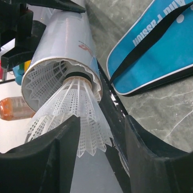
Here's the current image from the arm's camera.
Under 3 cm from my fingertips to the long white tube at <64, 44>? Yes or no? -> no
